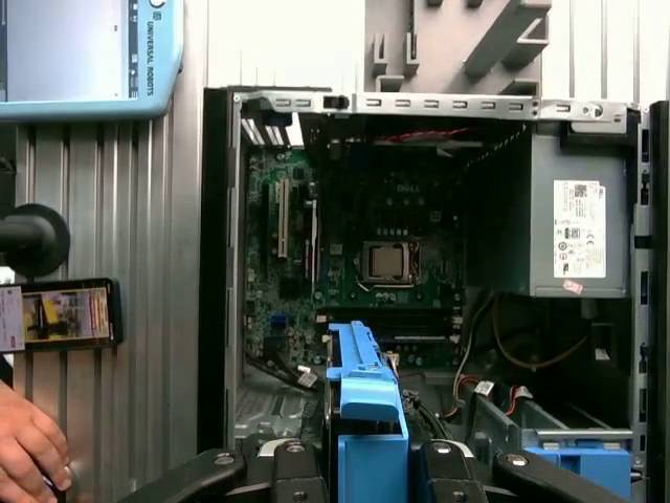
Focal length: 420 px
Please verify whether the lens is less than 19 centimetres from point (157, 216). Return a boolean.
false
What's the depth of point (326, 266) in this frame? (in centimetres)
The camera is 46.7 centimetres from point (326, 266).
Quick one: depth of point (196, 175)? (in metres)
It's roughly 0.480 metres from the lens.
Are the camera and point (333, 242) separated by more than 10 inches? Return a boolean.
true
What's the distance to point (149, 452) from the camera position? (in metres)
It's 0.477 metres away.
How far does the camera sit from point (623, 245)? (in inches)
Close to 12.9 inches.
